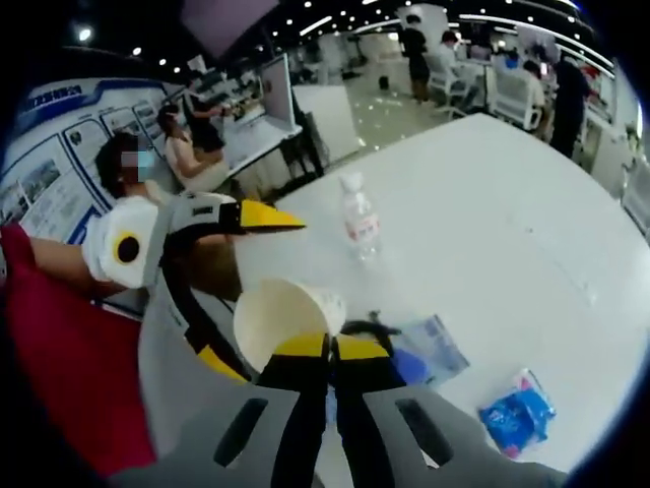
1. What's the front-to-back distance from the white table located at column 508, row 244 to the spot at column 331, row 58, relative to the camera in centimetres? Round it.
331 centimeters
2. At what distance from the camera does the spot at column 491, row 292 appear in centimetres? Round it.
28 centimeters
3. The spot at column 433, row 288 nearer to the lens than the spot at column 261, row 71? (Y/N)
Y
4. Is it the case that the spot at column 293, row 341 lies farther from the camera than the spot at column 399, row 99? (Y/N)
N
5. Along the viewing direction, how far away is the spot at column 342, row 128 in centimetres? Round it.
192 centimeters
